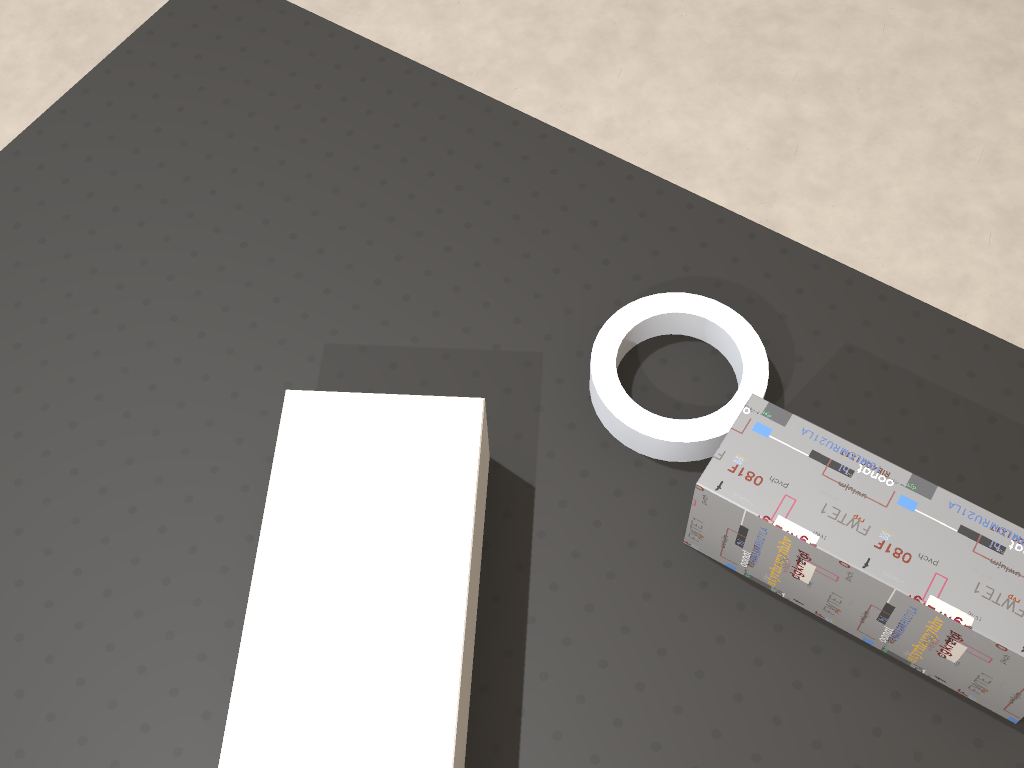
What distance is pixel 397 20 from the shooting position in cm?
212.2

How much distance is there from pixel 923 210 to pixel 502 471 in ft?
4.288

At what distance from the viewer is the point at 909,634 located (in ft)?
2.221

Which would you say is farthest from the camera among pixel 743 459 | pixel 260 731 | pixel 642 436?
pixel 642 436

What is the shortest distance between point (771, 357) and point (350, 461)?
0.278 m

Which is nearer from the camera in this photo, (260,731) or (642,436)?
(260,731)

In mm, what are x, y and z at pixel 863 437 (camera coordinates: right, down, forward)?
(210, 32, 779)

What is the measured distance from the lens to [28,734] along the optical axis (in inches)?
27.42

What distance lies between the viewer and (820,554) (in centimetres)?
66.5

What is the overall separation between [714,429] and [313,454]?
0.232 metres

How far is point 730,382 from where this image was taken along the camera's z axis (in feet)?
2.629

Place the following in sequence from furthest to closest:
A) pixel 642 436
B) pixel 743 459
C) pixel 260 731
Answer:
1. pixel 642 436
2. pixel 743 459
3. pixel 260 731

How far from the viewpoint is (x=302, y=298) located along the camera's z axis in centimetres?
84.2

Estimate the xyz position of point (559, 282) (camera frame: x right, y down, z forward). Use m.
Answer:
(0.031, -0.066, 0.844)

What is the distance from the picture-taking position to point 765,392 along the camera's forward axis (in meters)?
0.776

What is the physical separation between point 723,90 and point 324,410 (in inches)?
57.29

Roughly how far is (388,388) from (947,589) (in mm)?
347

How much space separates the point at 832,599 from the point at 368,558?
248 mm

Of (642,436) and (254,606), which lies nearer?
(254,606)

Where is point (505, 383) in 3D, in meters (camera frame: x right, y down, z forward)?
(-0.004, 0.000, 0.805)

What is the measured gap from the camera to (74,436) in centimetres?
79.2

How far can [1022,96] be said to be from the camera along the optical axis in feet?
6.571

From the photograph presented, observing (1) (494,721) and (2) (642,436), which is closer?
(1) (494,721)
